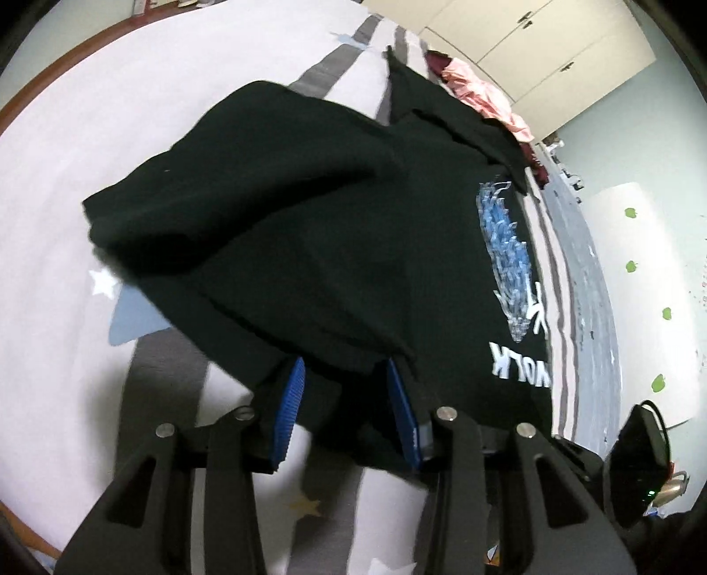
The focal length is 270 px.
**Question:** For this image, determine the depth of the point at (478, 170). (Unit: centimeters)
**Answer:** The depth is 31.7 cm.

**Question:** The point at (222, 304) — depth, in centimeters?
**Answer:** Looks like 13.1 cm.

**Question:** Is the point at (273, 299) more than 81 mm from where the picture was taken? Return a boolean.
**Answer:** True

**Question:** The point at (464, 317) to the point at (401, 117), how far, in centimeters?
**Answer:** That's roughly 24.3 cm.

